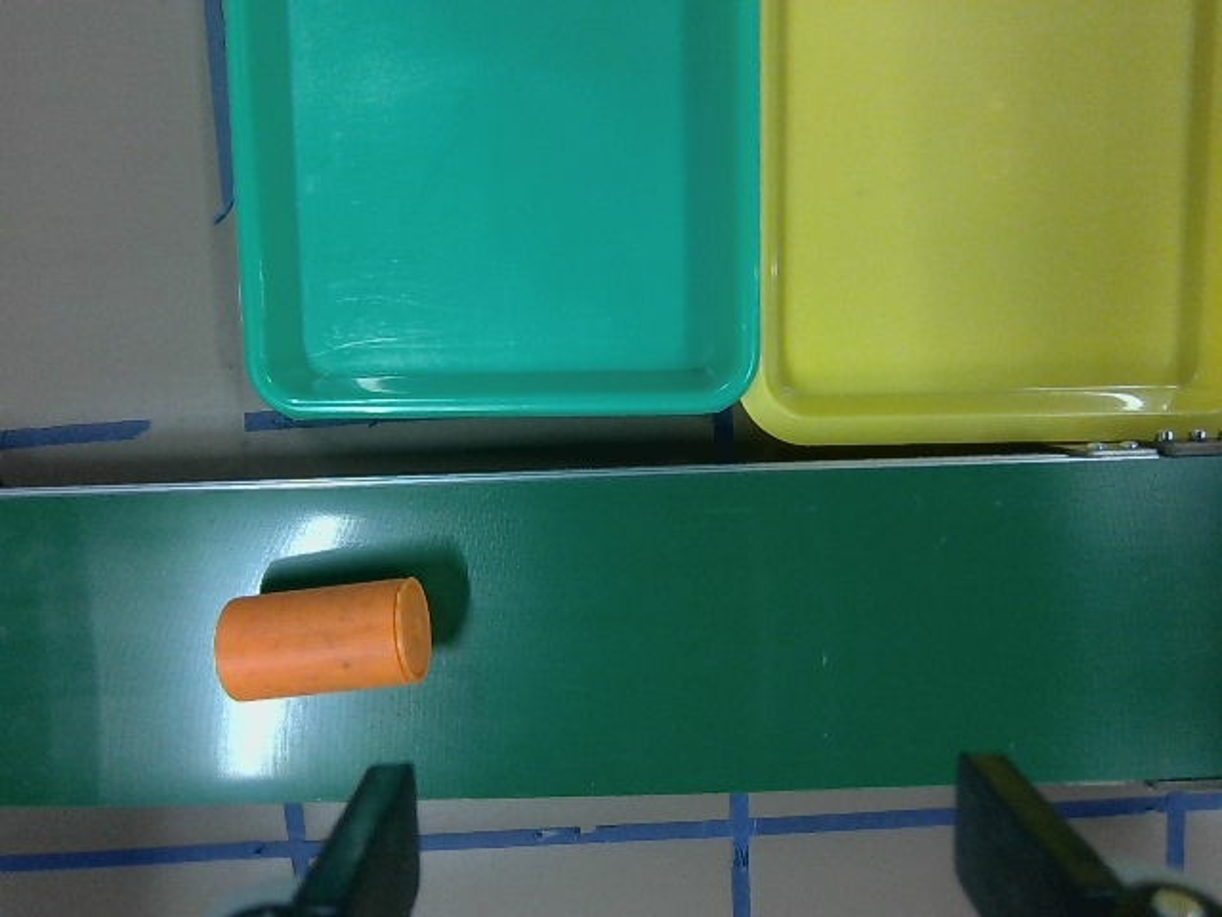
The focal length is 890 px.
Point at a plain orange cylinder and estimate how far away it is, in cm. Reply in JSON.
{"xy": [363, 635], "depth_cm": 37.6}
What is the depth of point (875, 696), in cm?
40.4
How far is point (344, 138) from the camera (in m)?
0.446
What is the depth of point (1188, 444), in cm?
39.3
